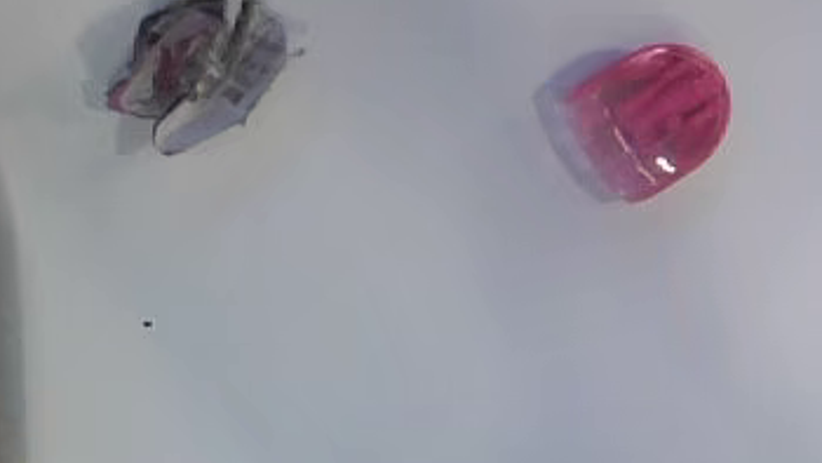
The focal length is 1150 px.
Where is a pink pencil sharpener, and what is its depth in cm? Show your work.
Location: (642, 121)
Endpoints: (560, 154), (728, 93)
Size in the image = sqrt((728 - 560)^2 + (154 - 93)^2) = 179 px
Physical size: about 4.8 cm
Distance from the camera = focal length * physical size / size in the image = 1150 * 4.8 / 179 = 30.8 cm
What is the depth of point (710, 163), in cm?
33.6
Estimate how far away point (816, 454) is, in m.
0.342
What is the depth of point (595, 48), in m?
0.330
